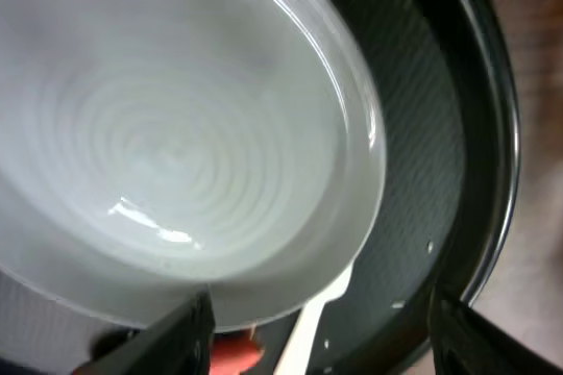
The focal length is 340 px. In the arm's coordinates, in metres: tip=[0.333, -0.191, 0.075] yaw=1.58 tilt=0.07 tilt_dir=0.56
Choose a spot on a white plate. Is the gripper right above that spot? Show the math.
White plate: at (188, 171)
Spot straight below the gripper: (317, 176)
Error right in the picture ≈ -0.062 m
Error up in the picture ≈ 0.004 m
Picture right, in the arm's axes = (cos(yaw), sin(yaw)) = (cos(1.58), sin(1.58)) = (-0.009, 1.000)
Picture up, in the arm's axes = (-sin(yaw), cos(yaw)) = (-1.000, -0.009)
Move = error right · picture right + error up · picture up = -0.062 · (-0.009, 1.000) + 0.004 · (-1.000, -0.009) = (-0.003, -0.062) m
Goal = tip + move = (0.333, -0.191) + (-0.003, -0.062) = (0.330, -0.253) m
Length of the move = √((-0.003)² + (-0.062)²) = 0.062 m
Lined up (within 0.02 m)? 0.062 ≥ 0.02, so no
